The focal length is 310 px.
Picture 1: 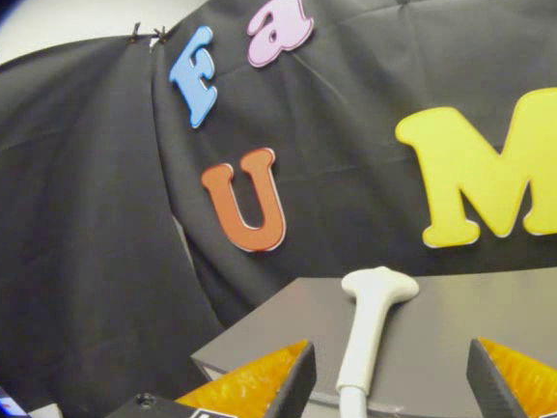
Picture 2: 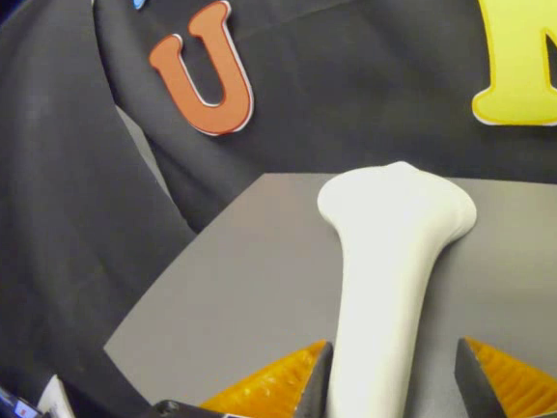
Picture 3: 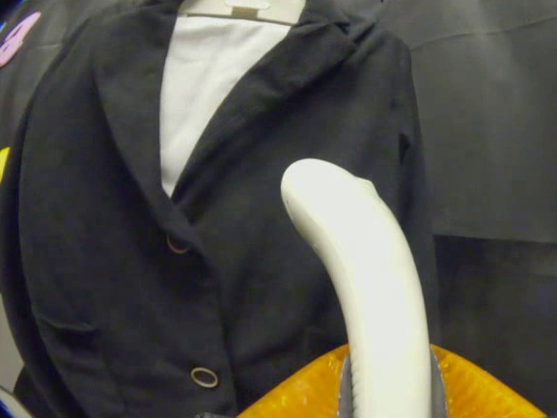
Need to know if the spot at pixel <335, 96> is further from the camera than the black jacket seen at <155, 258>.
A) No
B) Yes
B
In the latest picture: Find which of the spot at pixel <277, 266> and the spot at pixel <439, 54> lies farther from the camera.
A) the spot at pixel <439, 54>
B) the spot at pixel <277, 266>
A
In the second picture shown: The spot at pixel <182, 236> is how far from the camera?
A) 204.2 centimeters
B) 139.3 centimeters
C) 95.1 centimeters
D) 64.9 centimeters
C
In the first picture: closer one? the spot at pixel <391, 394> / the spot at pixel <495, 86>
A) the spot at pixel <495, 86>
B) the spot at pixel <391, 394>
B
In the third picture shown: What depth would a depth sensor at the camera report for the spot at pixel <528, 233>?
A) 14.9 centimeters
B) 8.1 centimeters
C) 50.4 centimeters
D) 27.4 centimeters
D
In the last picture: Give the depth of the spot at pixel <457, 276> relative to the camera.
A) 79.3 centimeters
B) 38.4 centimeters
B
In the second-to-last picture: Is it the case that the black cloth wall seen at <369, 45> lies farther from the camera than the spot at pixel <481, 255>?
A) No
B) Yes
B
